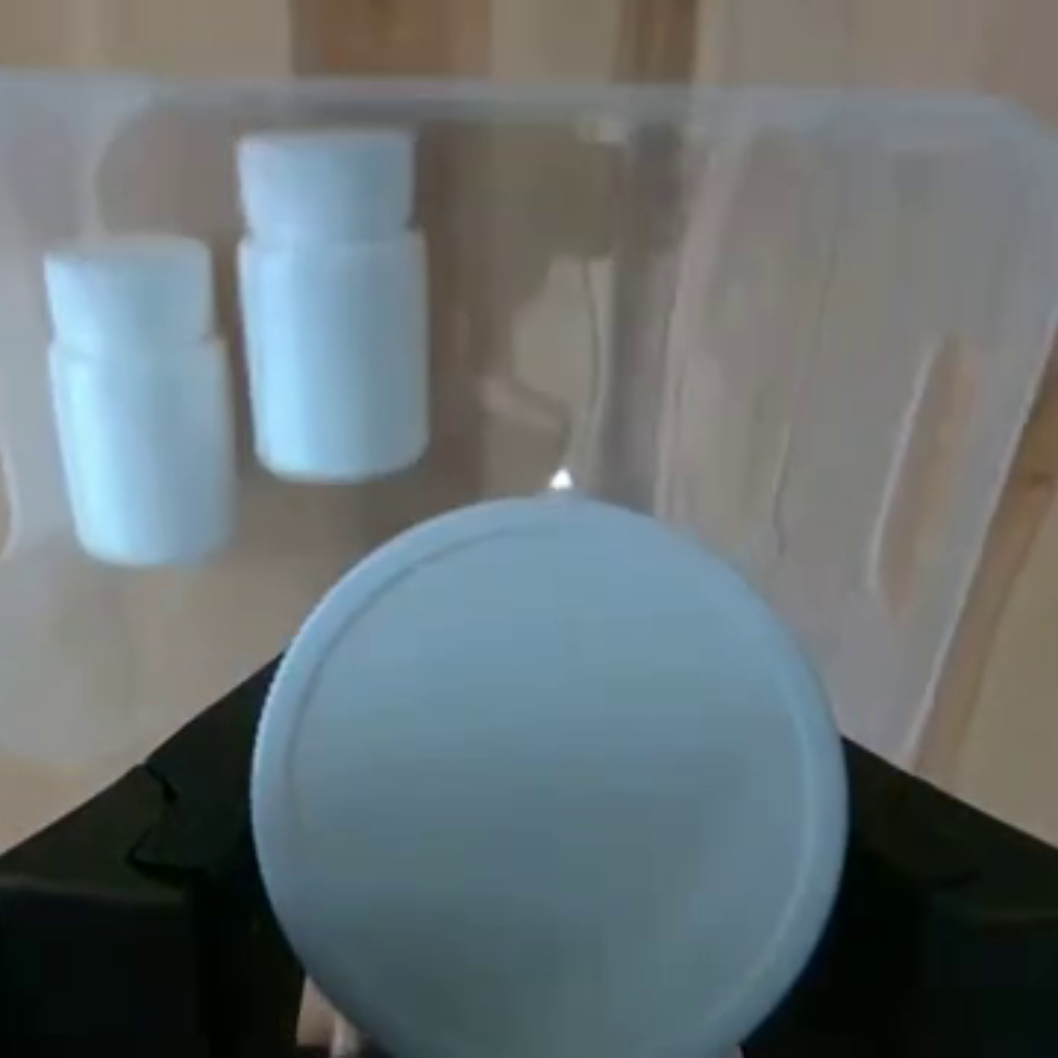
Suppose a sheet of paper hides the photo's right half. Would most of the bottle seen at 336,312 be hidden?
no
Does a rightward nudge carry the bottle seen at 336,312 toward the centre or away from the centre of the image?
toward the centre
